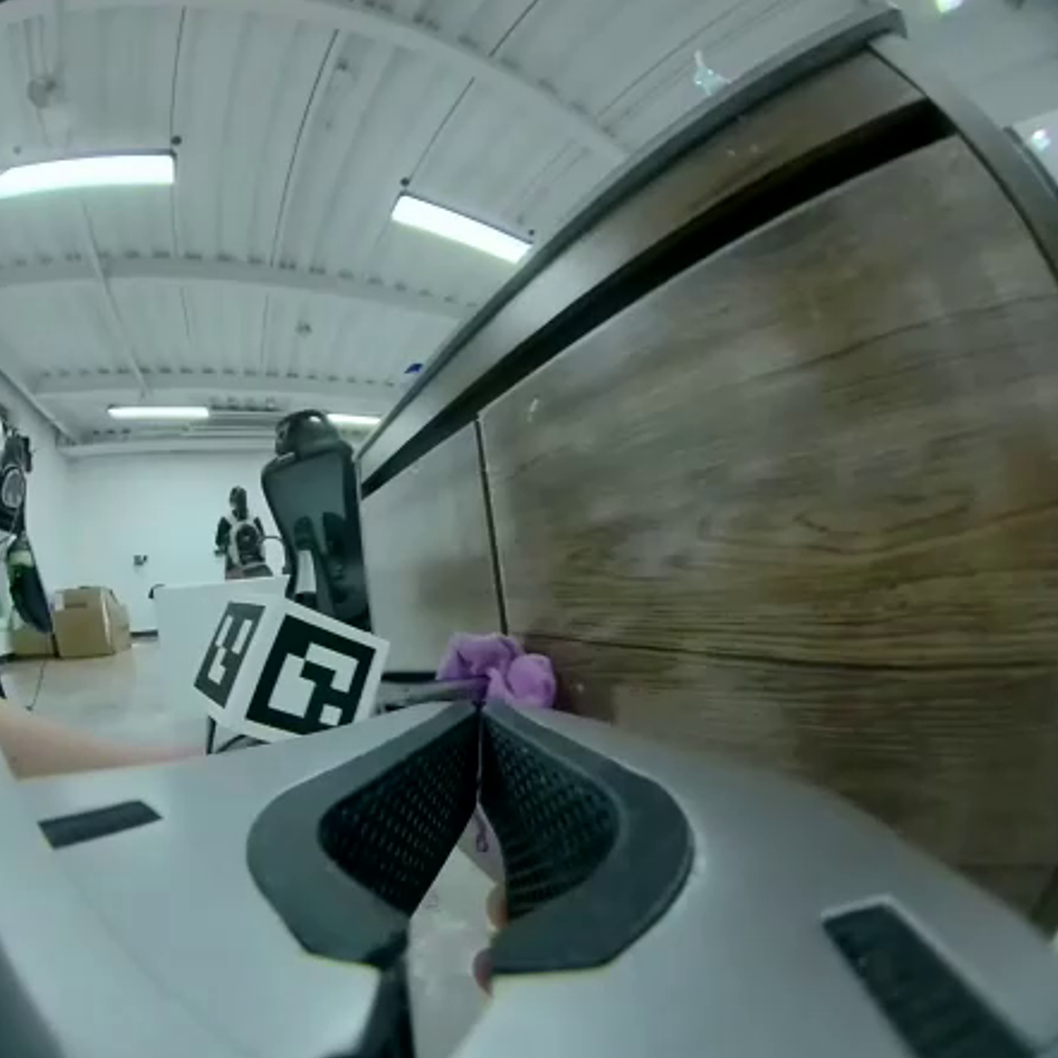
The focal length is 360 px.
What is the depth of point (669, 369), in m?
0.173
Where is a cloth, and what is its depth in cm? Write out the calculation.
Position in the image: (515, 678)
Opposite edges: (448, 648), (555, 689)
Size in pixels = √((555 - 448)² + (689 - 648)²) = 115 px
Real size ≈ 8.9 cm
Depth = focal length × real size / size in pixels = 360 × 8.9 / 115 = 27.9 cm
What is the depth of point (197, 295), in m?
2.230
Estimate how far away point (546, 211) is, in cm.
211.4
